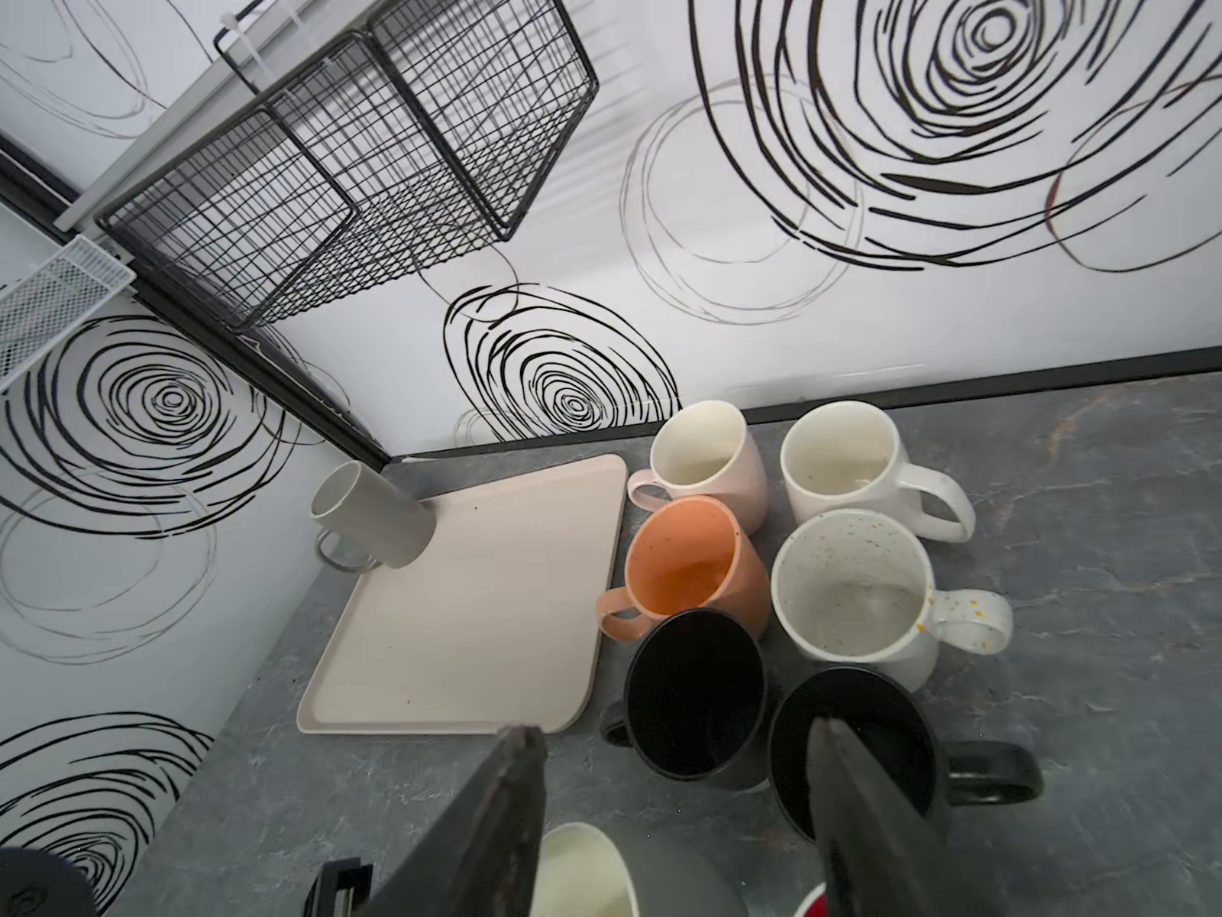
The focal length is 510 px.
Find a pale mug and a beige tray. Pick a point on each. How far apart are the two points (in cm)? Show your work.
Pale mug: pixel (705, 453), depth ≈ 43.6 cm
Beige tray: pixel (466, 638), depth ≈ 52.9 cm
Gap in the image plane ≈ 30.0 cm
Depth gap = 52.9 - 43.6 = 9.3 cm
Total distance = √(gap in the image plane² + depth gap²) = √(30.0² + 9.3²) = 31.4 cm
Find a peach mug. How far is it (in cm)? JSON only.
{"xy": [695, 565], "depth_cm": 41.5}
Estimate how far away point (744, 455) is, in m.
0.380
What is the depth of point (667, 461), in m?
0.424
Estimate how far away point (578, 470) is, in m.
0.596
